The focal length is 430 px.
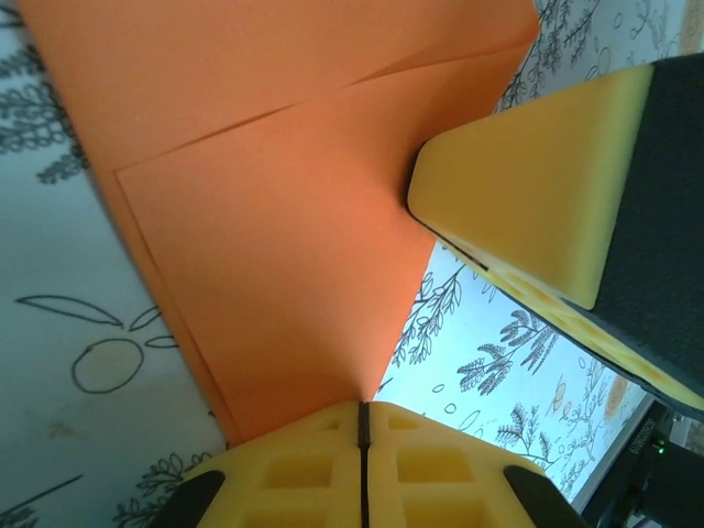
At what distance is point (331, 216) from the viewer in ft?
0.248

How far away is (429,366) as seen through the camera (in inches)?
4.38

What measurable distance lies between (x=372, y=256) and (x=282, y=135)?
0.030 meters

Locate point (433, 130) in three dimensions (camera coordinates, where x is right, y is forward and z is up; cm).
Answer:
(1.6, 8.8, 2.8)

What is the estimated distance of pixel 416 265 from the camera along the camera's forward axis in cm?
9.5

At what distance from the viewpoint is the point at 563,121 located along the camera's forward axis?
2.50 inches

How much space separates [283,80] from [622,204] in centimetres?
5.1

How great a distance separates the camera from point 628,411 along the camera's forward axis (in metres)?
0.305

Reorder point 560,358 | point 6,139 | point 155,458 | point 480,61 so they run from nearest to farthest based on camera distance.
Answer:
point 6,139 < point 155,458 < point 480,61 < point 560,358

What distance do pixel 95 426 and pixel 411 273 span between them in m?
0.064

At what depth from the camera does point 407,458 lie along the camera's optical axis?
0.230 ft

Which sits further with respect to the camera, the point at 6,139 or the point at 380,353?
the point at 380,353

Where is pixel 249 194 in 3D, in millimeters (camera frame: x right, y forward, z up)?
(-16, 64, 11)

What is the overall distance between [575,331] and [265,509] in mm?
64

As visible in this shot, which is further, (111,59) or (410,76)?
(410,76)

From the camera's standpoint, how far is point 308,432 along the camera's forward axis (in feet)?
0.247

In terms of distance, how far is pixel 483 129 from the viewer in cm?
7.4
